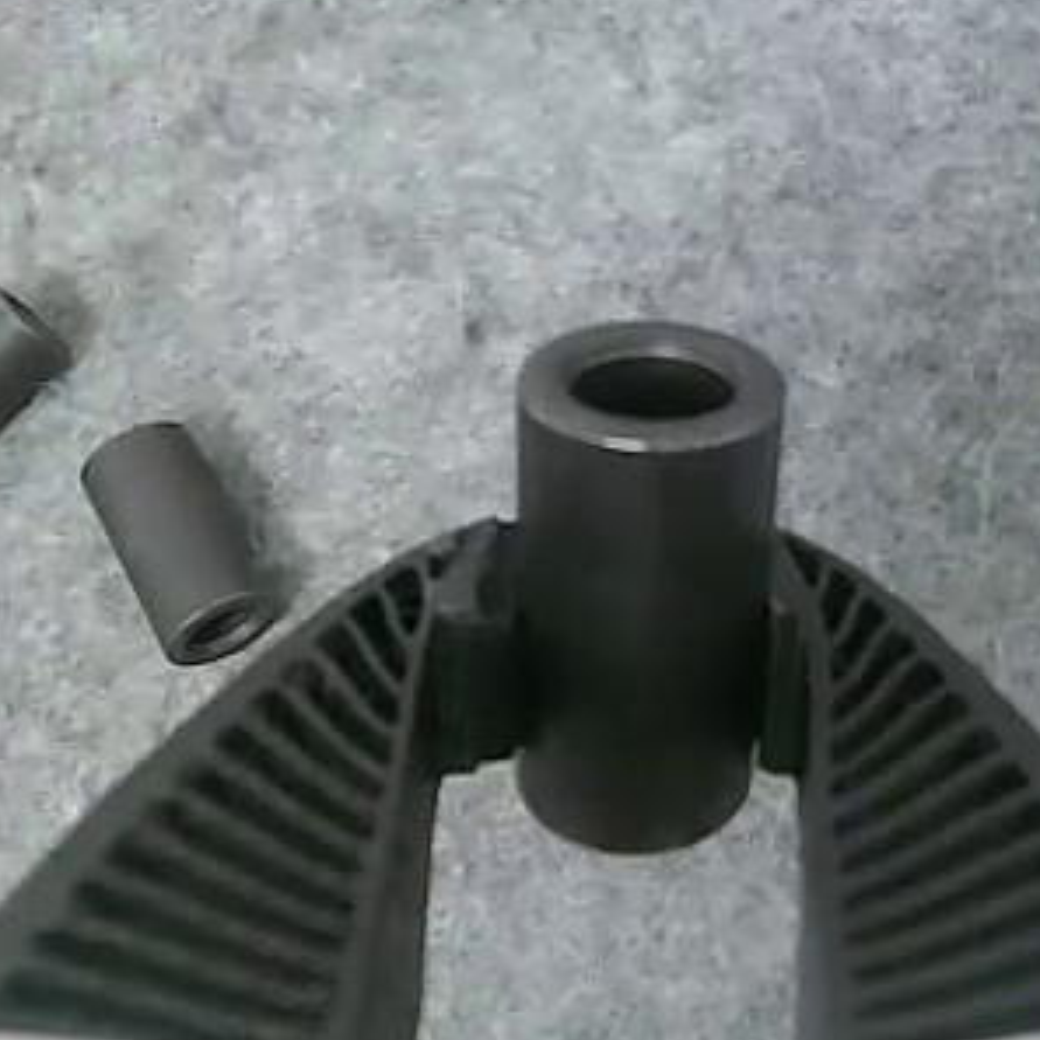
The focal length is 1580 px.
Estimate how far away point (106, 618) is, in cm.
24.8
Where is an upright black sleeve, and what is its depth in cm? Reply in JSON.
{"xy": [642, 586], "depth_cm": 11.5}
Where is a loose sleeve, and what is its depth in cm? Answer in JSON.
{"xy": [183, 541], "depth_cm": 23.5}
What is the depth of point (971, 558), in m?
0.229
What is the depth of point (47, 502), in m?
0.258
